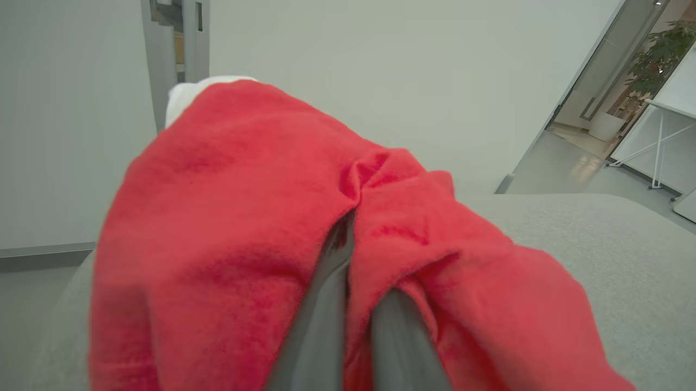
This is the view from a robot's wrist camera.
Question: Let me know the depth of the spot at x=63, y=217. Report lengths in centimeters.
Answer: ~43.3 centimetres

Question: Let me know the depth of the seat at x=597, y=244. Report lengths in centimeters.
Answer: ~35.4 centimetres

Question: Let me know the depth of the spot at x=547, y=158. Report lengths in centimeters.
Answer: ~236.5 centimetres

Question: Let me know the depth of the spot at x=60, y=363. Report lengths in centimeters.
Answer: ~13.9 centimetres

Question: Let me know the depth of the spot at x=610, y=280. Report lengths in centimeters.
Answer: ~28.4 centimetres

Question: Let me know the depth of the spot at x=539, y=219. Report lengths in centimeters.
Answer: ~37.8 centimetres

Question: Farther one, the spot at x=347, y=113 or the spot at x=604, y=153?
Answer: the spot at x=604, y=153

